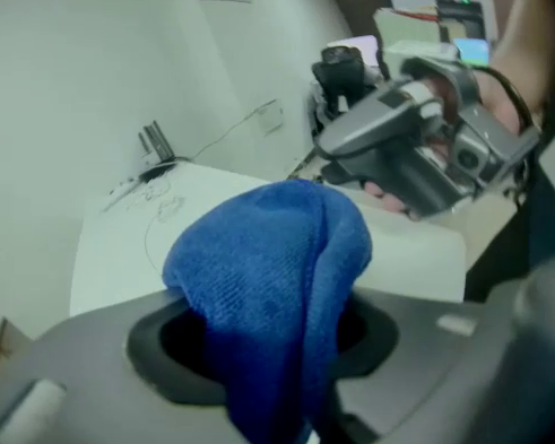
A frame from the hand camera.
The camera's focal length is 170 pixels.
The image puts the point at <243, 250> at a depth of 8cm.
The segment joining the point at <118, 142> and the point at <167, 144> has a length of 29cm.
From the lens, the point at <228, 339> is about 7cm away.
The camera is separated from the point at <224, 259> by 8cm.
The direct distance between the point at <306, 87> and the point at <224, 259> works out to 182cm.
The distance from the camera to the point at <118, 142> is 56cm.
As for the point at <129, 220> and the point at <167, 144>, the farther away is the point at <167, 144>.
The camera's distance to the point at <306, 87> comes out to 133cm.
